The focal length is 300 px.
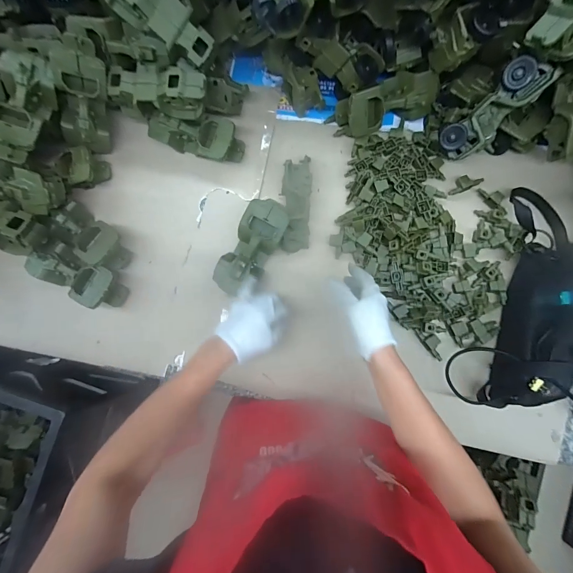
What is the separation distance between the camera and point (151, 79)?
537mm

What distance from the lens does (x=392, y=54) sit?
544 mm

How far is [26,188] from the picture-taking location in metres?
0.509

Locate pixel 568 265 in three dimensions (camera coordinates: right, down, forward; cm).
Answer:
(46.5, -3.5, 49.9)

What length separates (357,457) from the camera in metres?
0.268

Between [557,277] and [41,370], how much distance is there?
986 millimetres

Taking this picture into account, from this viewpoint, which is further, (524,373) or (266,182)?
(266,182)

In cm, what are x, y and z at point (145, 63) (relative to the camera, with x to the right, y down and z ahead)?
(-25.0, -39.6, 53.7)

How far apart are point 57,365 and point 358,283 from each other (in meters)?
0.690

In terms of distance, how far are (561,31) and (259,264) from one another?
0.538 meters

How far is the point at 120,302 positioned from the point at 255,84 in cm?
53.1

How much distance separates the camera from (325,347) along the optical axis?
0.617 m

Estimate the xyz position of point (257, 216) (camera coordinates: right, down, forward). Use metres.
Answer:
(-0.052, -0.123, 0.537)

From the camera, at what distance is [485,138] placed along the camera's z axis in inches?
21.15

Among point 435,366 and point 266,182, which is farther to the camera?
point 266,182

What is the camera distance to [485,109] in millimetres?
518

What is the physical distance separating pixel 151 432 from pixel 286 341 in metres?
0.302

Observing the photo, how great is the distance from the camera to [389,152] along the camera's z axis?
58.9 centimetres

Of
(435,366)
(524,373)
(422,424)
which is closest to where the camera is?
(422,424)

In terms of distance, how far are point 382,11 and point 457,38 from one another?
134 mm

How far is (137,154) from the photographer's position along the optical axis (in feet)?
2.057

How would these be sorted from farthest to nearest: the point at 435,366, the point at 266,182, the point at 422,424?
the point at 266,182
the point at 435,366
the point at 422,424

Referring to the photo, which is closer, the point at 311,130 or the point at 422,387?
the point at 422,387
